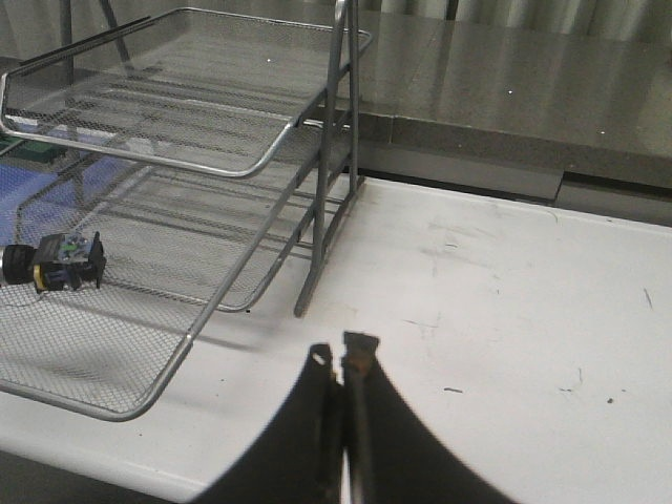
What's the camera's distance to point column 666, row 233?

Approximately 25.3in.

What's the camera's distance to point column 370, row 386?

Approximately 3.5in.

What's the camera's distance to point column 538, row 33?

Approximately 41.9in.

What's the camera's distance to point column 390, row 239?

Approximately 23.7in.

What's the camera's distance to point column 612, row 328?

Approximately 19.7in.

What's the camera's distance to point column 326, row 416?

Approximately 3.2in.

